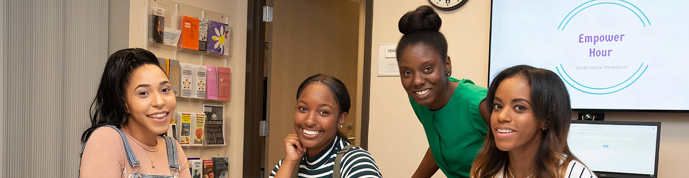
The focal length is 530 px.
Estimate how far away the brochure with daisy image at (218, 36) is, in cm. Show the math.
Edge pixels: (218, 22), (217, 54)
Physical size ≈ 19.7 cm
Apparent size = √((218 − 217)² + (54 − 22)²) = 32 px
Depth = focal length × physical size / apparent size = 530 × 19.7 / 32 = 326.3 cm
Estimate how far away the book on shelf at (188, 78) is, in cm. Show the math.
Edge pixels: (187, 63), (187, 97)
Physical size ≈ 19.9 cm
Apparent size = 97 − 63 = 34 px
Depth = focal length × physical size / apparent size = 530 × 19.9 / 34 = 310.2 cm
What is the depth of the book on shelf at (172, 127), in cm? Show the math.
Edge pixels: (176, 111), (167, 136)
Physical size ≈ 14.9 cm
Apparent size = √((176 − 167)² + (136 − 111)²) = 27 px
Depth = focal length × physical size / apparent size = 530 × 14.9 / 27 = 292.5 cm
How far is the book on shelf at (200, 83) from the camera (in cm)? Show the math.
Edge pixels: (200, 65), (199, 98)
Physical size ≈ 19.9 cm
Apparent size = √((200 − 199)² + (98 − 65)²) = 33 px
Depth = focal length × physical size / apparent size = 530 × 19.9 / 33 = 319.6 cm
